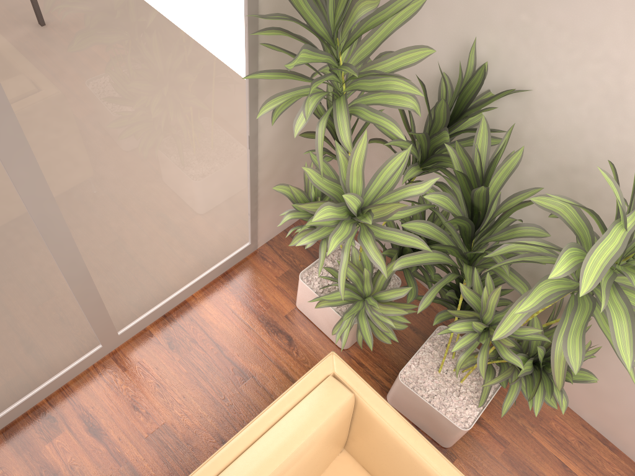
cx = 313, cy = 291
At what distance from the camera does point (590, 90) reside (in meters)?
1.96

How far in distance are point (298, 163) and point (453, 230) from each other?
1.21 metres

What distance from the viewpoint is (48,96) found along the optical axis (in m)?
1.70

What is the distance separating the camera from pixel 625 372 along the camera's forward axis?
2602 millimetres

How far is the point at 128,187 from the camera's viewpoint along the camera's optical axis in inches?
87.4

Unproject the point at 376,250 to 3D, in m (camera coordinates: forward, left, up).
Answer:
(1.94, -0.22, 0.15)

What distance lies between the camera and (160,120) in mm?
2106

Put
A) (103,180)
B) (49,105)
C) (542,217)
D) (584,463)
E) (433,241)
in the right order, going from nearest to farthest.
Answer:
(49,105)
(103,180)
(542,217)
(433,241)
(584,463)

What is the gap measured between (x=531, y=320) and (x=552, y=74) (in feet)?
3.03

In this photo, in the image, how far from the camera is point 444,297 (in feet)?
9.03

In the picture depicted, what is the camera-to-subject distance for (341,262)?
2094 mm

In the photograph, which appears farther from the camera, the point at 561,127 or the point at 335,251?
the point at 335,251

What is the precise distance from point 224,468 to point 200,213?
4.25 ft

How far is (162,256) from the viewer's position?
2722mm

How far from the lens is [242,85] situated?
7.58ft

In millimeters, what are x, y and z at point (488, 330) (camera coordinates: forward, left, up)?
(1892, -604, -135)

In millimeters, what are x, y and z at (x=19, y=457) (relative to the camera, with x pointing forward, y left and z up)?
(2651, 1424, -804)

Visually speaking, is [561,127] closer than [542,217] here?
Yes

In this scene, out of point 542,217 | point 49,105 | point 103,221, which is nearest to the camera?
point 49,105

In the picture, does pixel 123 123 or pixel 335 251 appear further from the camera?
pixel 335 251

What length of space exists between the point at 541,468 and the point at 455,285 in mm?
1130

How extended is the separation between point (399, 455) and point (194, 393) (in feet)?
4.08

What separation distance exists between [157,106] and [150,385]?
1491 mm
